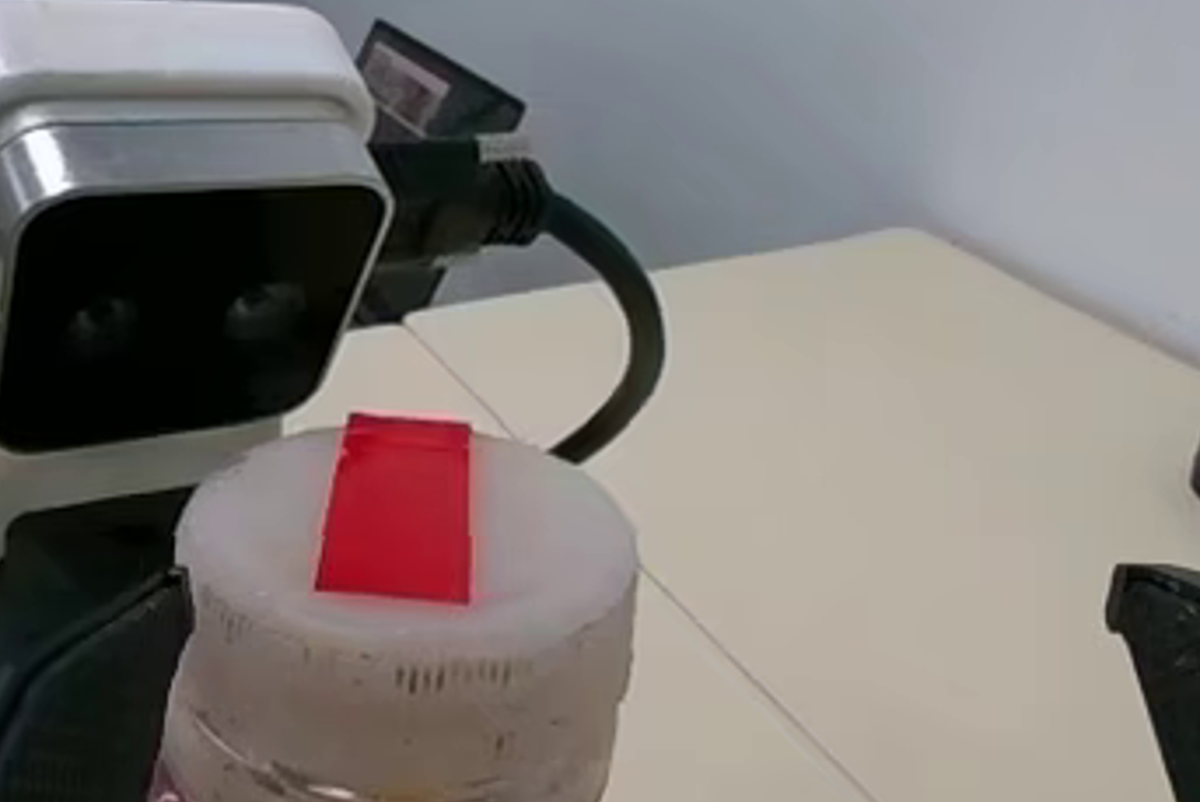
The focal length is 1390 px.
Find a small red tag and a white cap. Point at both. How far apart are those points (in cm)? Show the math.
Small red tag: at (397, 530), depth ≈ 11.9 cm
White cap: at (365, 740), depth ≈ 10.9 cm
Difference across the image ≈ 1.6 cm
Depth difference = 11.9 - 10.9 = 1.0 cm
Distance = sqrt(difference across the image^2 + depth difference^2) = sqrt(1.6^2 + 1.0^2) = 1.9 cm
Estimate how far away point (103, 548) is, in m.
0.17
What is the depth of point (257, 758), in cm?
11.3
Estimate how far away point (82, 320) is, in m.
0.14
